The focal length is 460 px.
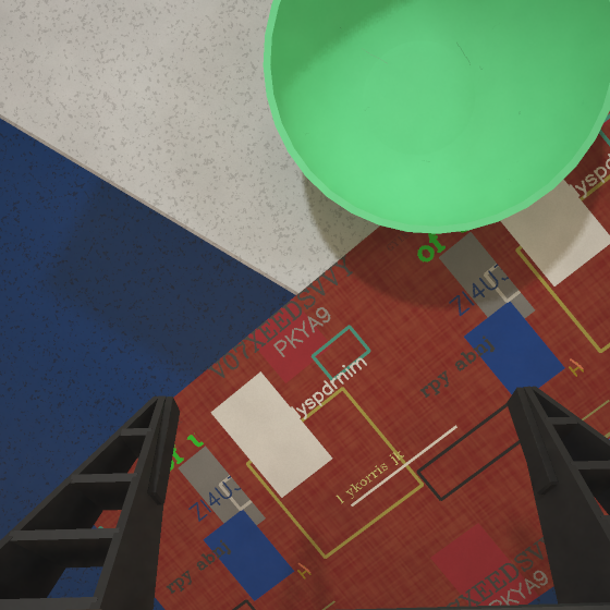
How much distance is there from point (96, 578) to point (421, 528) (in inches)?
40.72

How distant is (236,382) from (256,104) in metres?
0.147

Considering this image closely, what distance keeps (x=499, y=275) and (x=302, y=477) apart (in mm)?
150

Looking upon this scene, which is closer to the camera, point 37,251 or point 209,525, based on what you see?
point 209,525

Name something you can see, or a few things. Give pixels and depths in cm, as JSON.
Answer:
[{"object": "bowl", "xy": [437, 102], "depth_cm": 22.7}]

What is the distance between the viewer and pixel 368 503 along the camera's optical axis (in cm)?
24.8

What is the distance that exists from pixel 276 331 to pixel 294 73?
12.6 centimetres

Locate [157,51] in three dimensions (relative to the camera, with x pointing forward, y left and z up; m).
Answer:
(0.239, 0.077, 0.132)

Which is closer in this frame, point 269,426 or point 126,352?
point 269,426

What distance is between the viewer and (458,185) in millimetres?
221

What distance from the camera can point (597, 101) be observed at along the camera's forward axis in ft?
0.601

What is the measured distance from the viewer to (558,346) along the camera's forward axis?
23.5 centimetres

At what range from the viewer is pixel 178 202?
0.244 meters

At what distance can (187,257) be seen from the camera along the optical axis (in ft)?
3.071

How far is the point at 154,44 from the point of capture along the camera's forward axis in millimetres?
239

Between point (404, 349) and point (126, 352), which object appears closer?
point (404, 349)

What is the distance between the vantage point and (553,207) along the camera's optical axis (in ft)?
0.755

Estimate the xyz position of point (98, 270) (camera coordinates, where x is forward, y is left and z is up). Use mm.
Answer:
(952, 429, 71)
